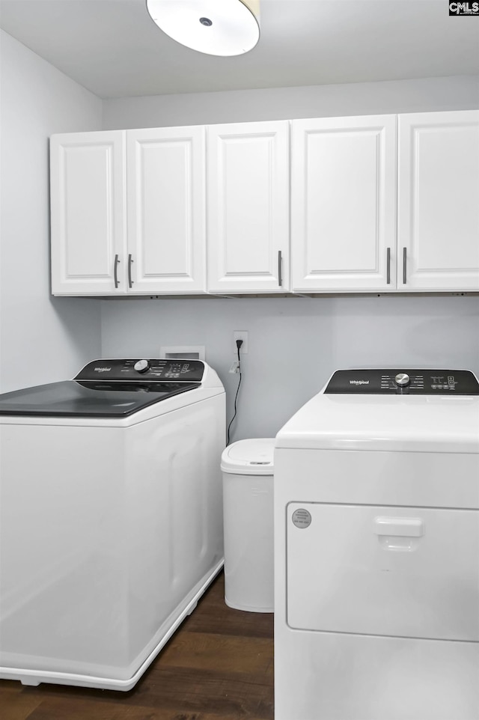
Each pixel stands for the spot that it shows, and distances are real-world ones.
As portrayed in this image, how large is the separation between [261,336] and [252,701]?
1653mm

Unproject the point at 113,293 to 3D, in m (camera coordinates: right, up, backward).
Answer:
(-0.56, 0.30, -2.73)

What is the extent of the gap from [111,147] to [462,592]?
7.26 ft

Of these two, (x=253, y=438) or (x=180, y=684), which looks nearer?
(x=180, y=684)

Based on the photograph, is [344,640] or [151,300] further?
[151,300]

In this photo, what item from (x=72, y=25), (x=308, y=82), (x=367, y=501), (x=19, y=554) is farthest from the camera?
(x=308, y=82)

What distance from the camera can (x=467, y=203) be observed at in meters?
2.45

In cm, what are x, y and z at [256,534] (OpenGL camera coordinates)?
(7, -71, -251)

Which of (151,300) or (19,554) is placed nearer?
(19,554)

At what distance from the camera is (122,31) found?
7.95 ft

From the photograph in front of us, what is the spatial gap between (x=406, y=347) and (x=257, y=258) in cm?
86

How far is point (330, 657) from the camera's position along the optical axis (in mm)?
1624

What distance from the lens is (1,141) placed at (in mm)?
2396

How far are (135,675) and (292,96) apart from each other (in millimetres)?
2574

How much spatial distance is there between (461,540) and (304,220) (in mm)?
1488

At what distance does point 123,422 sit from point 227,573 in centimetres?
100

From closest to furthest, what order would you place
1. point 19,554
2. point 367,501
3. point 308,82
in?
point 367,501
point 19,554
point 308,82

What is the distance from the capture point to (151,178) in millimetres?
2686

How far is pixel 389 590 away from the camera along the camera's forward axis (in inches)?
62.6

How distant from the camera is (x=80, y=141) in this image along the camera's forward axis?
106 inches

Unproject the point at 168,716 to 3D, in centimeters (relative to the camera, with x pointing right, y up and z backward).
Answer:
(-21, -107, -185)

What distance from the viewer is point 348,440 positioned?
1.60 m

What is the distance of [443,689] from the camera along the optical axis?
5.16 feet
